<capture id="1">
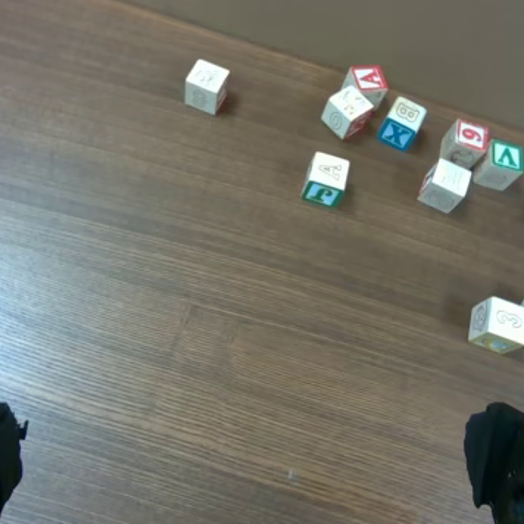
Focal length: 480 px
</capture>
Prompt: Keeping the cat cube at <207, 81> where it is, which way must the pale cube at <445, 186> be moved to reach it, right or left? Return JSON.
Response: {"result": "left"}

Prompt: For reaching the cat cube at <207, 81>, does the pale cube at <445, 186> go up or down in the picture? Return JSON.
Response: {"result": "up"}

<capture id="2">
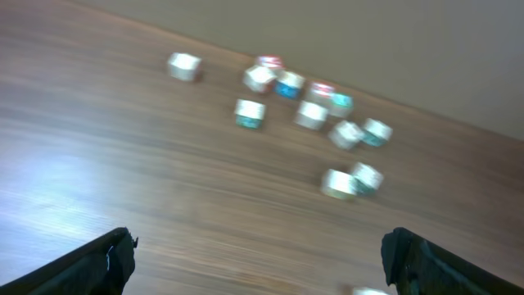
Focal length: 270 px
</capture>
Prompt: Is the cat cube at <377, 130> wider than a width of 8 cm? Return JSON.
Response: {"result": false}

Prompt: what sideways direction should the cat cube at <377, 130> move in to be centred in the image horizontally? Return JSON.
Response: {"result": "left"}

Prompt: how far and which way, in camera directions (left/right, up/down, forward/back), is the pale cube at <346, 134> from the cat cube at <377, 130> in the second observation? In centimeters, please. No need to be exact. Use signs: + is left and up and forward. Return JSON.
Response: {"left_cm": 6, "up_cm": -1, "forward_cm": -2}

